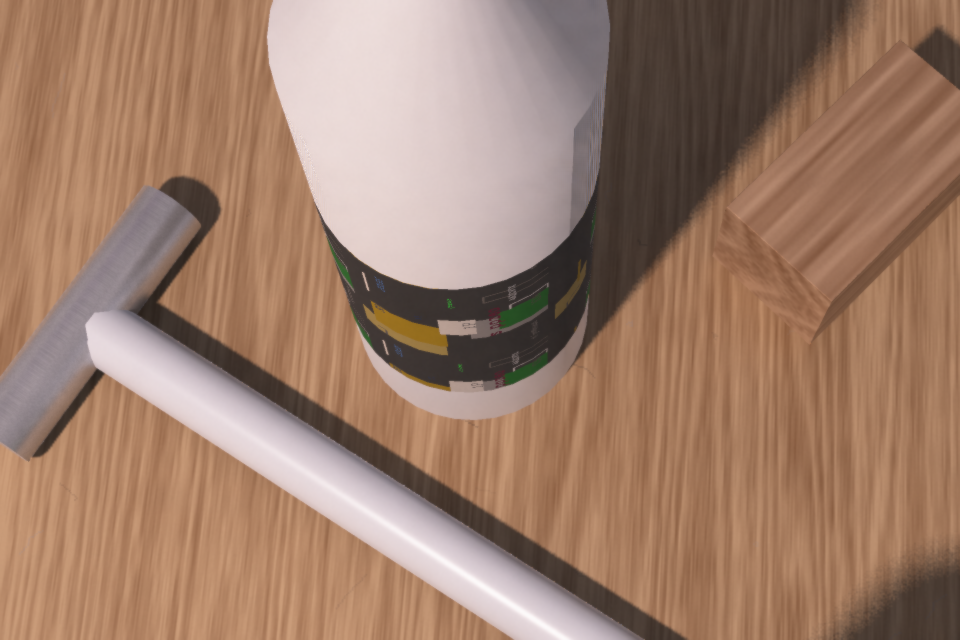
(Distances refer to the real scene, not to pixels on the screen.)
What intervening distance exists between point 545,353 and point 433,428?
7.1 cm

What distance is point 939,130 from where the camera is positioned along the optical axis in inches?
24.67

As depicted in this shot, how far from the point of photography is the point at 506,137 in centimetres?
42.6

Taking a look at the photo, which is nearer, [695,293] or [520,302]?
[520,302]

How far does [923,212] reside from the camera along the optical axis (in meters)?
0.623

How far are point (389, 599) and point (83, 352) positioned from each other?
14.5cm

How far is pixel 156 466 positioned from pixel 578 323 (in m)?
0.169

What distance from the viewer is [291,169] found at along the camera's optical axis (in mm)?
688

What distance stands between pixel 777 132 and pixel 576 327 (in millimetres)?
131

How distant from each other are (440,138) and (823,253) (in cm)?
23.3

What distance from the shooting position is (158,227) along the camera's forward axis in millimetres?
656

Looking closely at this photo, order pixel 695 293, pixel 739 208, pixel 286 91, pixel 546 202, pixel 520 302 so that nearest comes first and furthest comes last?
pixel 286 91
pixel 546 202
pixel 520 302
pixel 739 208
pixel 695 293

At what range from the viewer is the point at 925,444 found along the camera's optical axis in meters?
0.647

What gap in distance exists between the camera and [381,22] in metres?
0.401

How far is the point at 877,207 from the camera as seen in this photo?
0.619m

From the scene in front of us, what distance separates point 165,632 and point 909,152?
0.320 m

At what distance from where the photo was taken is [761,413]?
2.140ft

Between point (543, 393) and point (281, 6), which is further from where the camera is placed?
point (543, 393)

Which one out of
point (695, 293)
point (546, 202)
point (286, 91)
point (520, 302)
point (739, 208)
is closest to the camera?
point (286, 91)

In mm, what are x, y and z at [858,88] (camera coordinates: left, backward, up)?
(-137, -633, 84)

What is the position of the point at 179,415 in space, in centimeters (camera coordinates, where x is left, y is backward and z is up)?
(11.0, -64.0, -3.5)

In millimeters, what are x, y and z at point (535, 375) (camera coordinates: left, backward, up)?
(-20, -622, -20)

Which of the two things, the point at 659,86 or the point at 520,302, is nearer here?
the point at 520,302
